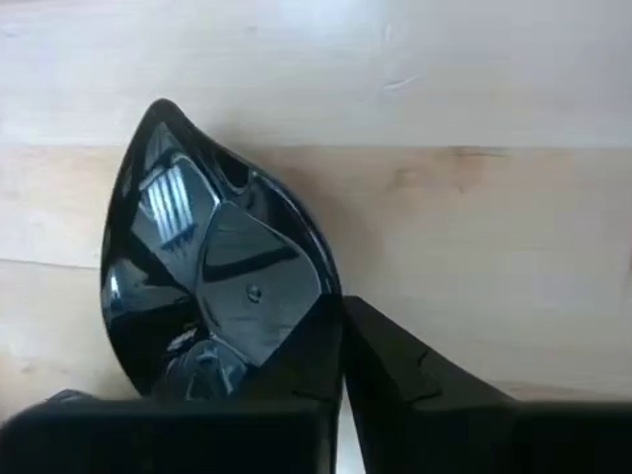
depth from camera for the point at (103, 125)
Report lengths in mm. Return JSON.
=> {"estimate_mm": 139}
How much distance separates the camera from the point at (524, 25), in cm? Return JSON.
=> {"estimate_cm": 9.8}
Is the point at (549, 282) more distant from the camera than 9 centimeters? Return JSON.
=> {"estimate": true}
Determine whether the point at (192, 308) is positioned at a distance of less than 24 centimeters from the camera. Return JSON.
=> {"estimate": true}
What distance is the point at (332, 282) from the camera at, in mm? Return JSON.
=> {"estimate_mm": 110}
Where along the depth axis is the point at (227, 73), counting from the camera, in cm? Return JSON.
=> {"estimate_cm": 12.1}
